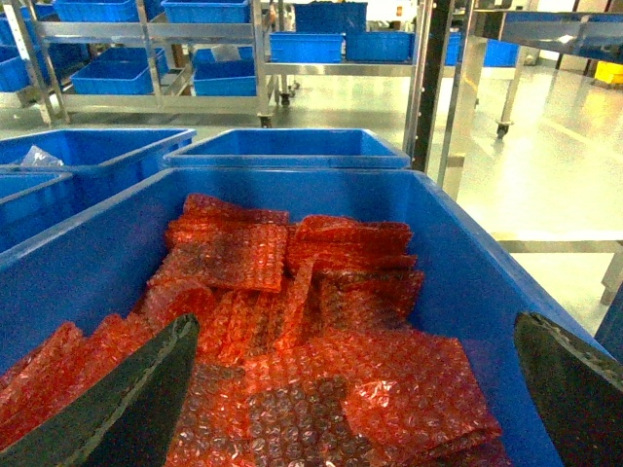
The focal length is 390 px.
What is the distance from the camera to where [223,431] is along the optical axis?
228mm

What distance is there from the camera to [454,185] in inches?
32.20

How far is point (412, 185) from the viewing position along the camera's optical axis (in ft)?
1.671

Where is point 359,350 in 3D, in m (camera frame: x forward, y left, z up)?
(0.281, -0.029, -0.078)

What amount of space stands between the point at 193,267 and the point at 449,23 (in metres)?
0.617

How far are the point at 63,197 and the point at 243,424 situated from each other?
0.417 m

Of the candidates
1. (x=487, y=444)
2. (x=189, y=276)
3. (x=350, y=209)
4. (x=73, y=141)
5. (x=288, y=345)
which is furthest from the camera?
(x=73, y=141)

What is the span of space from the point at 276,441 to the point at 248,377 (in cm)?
5.7

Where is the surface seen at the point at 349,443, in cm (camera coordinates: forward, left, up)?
(21.9, -1.8, -11.3)

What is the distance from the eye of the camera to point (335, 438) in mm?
221

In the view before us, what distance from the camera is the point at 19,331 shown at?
0.254 meters

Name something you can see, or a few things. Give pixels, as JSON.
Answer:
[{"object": "shiny floor", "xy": [349, 102]}]

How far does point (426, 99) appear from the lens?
751 millimetres

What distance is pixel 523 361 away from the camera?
9.8 centimetres

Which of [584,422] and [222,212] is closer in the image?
[584,422]

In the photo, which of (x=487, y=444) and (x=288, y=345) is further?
(x=288, y=345)

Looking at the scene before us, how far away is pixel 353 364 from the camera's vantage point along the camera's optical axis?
26.8 centimetres

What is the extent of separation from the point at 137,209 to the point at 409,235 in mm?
306
